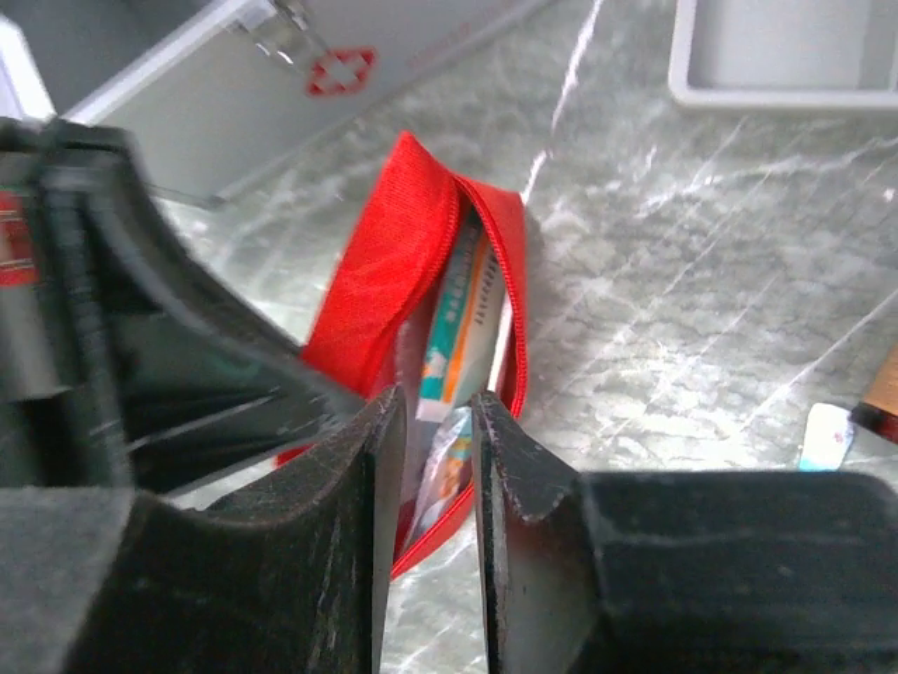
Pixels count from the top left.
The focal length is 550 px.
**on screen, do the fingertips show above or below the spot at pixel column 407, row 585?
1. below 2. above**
2. above

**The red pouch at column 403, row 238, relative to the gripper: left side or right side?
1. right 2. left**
2. left

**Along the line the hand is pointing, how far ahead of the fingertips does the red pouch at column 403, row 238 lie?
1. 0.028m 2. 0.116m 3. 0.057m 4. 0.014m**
3. 0.057m

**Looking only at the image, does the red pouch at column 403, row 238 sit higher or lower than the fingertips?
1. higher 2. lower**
1. higher

